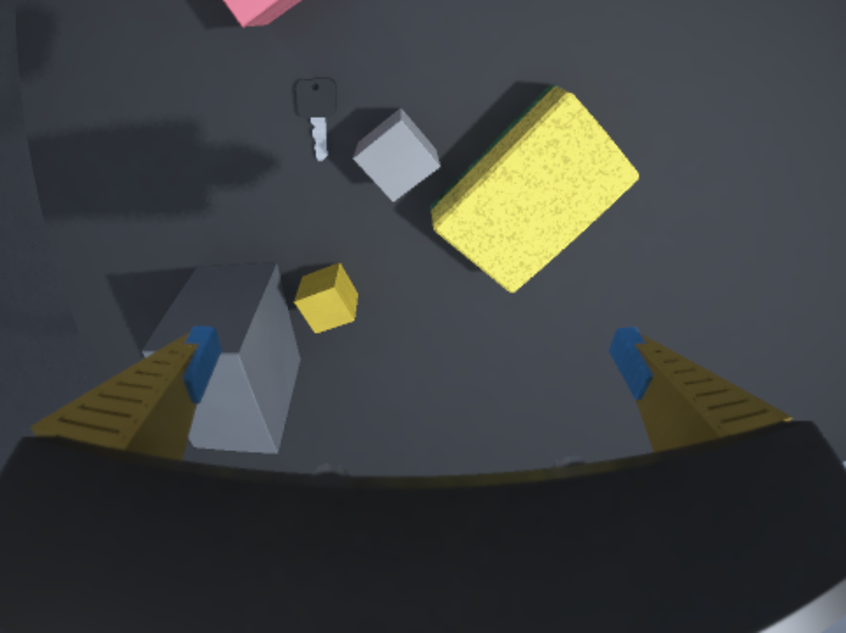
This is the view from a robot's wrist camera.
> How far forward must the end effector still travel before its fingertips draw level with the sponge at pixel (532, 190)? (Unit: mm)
Around 135 mm
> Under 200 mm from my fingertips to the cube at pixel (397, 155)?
Yes
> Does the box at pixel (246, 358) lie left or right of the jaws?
Left
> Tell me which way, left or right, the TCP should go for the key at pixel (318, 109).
Left
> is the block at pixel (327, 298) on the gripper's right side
No
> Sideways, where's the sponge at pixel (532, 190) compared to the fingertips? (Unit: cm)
Right 7.0 cm
